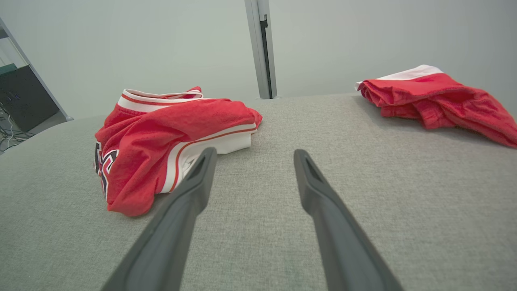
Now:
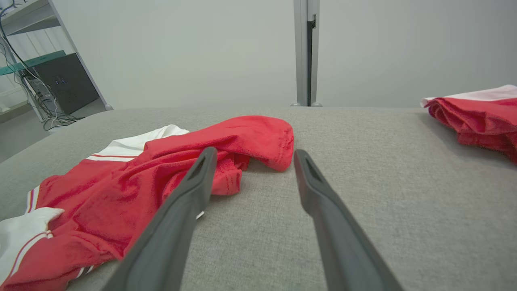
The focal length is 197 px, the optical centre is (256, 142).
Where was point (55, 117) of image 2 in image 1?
[11, 136]
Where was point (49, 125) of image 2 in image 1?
[5, 145]
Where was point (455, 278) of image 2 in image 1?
[365, 216]
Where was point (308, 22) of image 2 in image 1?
[261, 22]
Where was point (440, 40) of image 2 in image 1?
[376, 32]
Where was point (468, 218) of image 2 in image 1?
[380, 172]
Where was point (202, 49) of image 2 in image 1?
[162, 52]
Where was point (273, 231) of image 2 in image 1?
[224, 202]
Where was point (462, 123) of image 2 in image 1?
[379, 98]
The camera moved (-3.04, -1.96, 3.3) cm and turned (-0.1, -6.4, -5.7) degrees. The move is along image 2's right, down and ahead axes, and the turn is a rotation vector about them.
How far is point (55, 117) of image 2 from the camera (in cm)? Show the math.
Match in image 1: (11, 136)
Lens distortion: too large to triangulate
Estimated depth ≈ 159.3 cm
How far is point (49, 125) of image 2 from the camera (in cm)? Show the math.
Match in image 1: (5, 145)
Lens distortion: too large to triangulate
Estimated depth ≈ 153.1 cm
